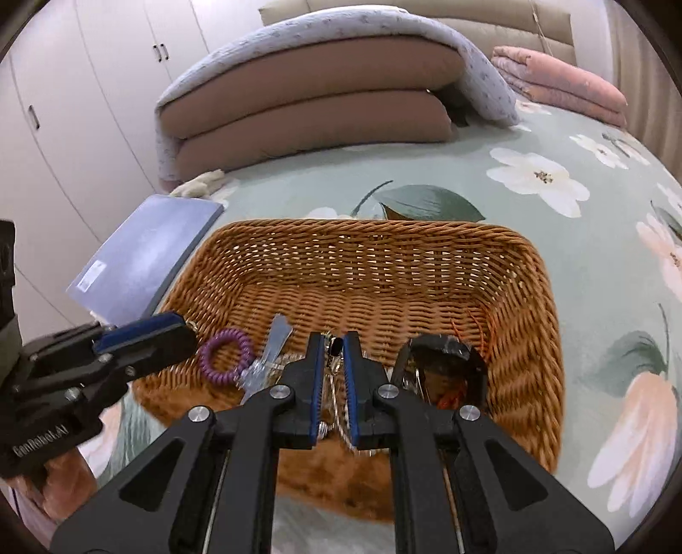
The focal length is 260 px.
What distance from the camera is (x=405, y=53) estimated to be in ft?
1.067

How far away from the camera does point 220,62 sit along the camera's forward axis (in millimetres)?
345

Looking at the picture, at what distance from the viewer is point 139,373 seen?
87 mm

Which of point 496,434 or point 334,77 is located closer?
point 496,434

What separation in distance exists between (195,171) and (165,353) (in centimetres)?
54.2

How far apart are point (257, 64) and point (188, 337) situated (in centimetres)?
48.6

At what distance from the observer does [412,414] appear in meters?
0.069

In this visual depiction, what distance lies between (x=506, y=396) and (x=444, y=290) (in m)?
0.099

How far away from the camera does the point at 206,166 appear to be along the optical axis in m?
0.498

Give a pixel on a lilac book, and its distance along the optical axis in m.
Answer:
(149, 252), 0.322 m

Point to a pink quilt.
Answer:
(563, 77)

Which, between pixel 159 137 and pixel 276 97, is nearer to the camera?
pixel 276 97

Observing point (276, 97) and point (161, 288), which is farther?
point (276, 97)

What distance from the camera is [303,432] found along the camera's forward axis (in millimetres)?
67

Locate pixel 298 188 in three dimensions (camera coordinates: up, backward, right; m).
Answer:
(0.132, -0.394, -0.053)

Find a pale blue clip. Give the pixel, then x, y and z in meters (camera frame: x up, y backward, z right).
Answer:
(273, 341), at (-0.051, -0.188, -0.044)

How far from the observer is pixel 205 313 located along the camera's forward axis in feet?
0.724

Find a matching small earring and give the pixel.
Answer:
(336,347)

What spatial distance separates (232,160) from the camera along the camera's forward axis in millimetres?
490

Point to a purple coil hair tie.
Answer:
(226,348)

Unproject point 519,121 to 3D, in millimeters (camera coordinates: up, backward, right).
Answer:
(334, -399, 413)

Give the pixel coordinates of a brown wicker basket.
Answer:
[375,239]

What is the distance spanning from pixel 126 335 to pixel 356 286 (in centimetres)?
17.9
